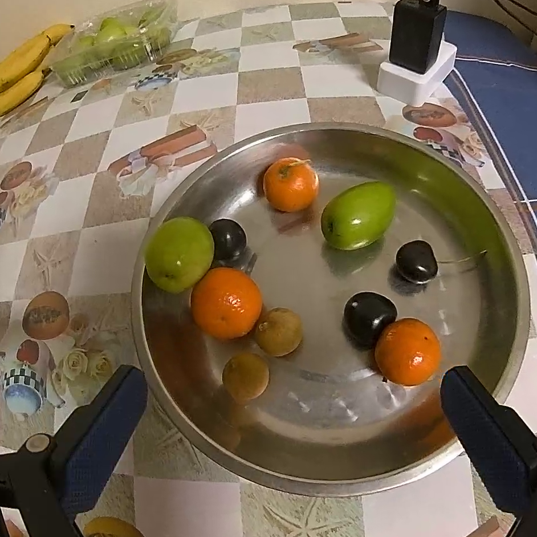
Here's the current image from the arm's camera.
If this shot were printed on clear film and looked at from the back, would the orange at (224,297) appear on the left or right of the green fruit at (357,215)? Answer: right
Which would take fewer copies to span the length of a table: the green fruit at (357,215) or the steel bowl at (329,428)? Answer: the steel bowl
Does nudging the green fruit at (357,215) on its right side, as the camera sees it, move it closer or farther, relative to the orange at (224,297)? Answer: closer
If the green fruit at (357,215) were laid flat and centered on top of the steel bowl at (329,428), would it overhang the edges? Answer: no
